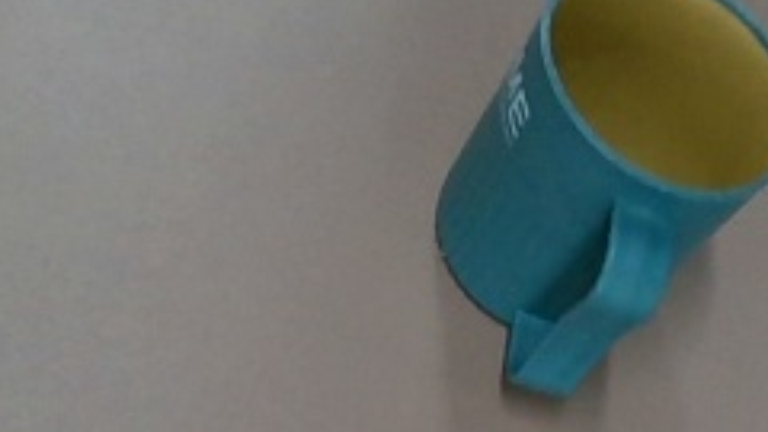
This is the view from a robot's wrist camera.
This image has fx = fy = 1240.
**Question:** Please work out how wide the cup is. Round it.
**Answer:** 3 in

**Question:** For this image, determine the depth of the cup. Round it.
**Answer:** 16 in

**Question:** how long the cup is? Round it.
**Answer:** 5 in

